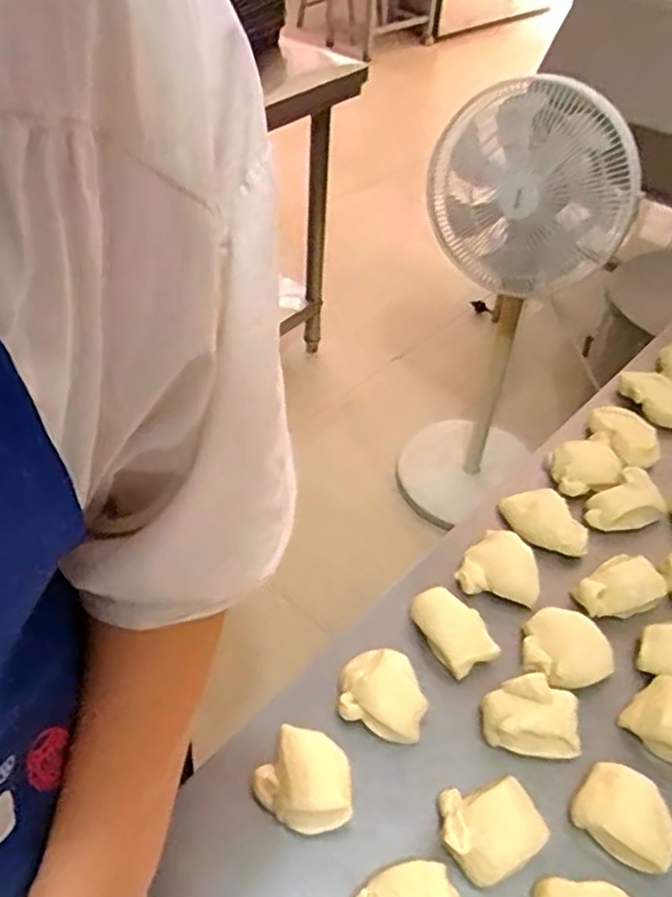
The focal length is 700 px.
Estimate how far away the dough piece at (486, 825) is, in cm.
46.0
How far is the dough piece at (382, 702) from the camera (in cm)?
52.8
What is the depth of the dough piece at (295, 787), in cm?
47.9
